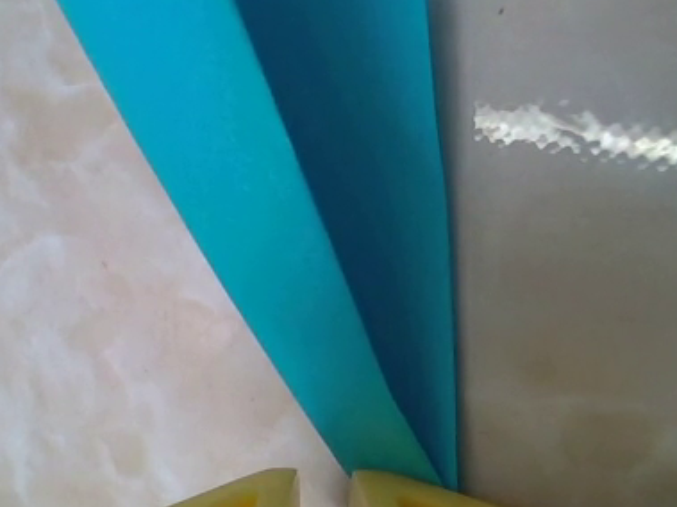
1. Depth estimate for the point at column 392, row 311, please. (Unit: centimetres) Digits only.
8.4
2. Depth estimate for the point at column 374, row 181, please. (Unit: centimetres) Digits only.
8.0
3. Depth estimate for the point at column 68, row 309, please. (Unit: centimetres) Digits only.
13.5
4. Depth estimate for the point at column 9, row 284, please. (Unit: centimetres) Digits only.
14.8
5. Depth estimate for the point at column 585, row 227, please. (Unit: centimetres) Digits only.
7.1
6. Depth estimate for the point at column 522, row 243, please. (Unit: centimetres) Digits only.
7.5
